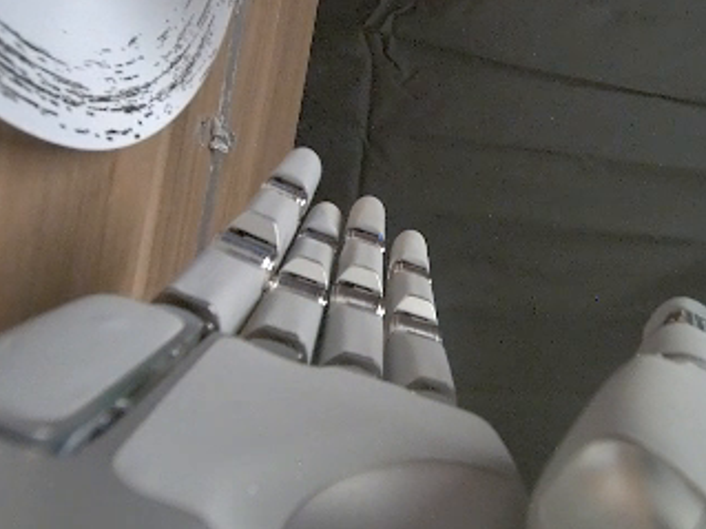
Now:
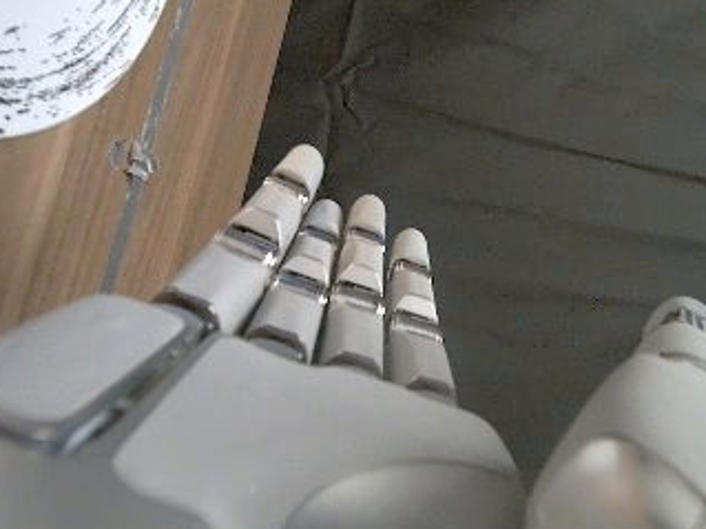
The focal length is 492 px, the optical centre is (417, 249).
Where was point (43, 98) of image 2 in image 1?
[160, 99]
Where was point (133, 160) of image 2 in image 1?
[215, 135]
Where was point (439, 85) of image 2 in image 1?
[478, 26]
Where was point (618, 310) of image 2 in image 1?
[659, 248]
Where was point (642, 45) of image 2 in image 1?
out of view
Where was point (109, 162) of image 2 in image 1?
[198, 141]
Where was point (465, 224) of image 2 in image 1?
[507, 168]
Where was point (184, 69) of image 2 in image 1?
[247, 41]
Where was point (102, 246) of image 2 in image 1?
[195, 216]
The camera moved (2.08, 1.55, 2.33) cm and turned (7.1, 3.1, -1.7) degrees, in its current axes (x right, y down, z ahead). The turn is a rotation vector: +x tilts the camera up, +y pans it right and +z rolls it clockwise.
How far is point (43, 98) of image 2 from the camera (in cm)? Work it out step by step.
Match in image 1: (160, 99)
Lens distortion: small, but non-square pixels can throw off triangulation
Depth by eye ≈ 18.1 cm
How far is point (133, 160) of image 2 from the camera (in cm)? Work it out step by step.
Match in image 1: (215, 135)
Lens distortion: small, but non-square pixels can throw off triangulation
Depth by eye ≈ 27.9 cm
